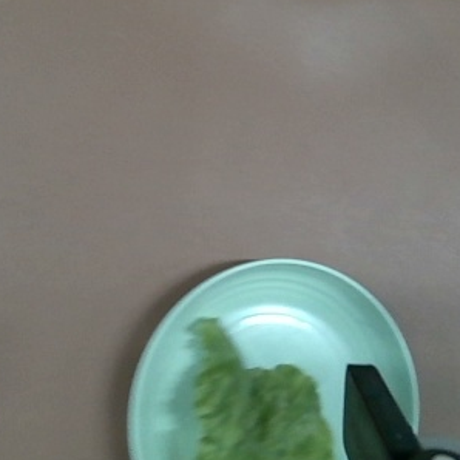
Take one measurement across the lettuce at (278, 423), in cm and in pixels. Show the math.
Actual span ≈ 8.5 cm
Edges: (199, 423), (326, 423)
Apparent span = 326 - 199 = 127 px
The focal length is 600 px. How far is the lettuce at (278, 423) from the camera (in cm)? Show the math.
Distance = focal length · actual span / apparent span = 600 · 8.5 / 127 = 40.2 cm
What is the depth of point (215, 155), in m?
0.420
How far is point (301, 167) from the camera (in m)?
0.436
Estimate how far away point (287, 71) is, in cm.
44.4
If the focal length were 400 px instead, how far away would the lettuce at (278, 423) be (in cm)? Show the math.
Distance = focal length · actual span / apparent span = 400 · 8.5 / 127 = 26.8 cm
